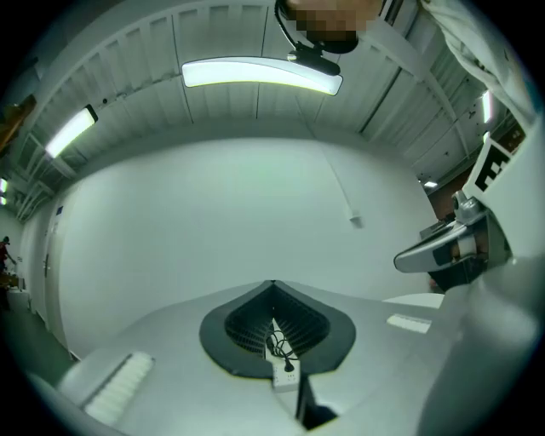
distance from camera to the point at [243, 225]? approximately 76.0 cm
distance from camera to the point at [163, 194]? approximately 78.1 cm
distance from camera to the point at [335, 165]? approximately 109.9 cm
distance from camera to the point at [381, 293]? approximately 66.2 cm
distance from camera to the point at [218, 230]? approximately 72.9 cm
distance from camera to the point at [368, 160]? approximately 125.8 cm
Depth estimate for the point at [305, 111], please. approximately 131.6 cm
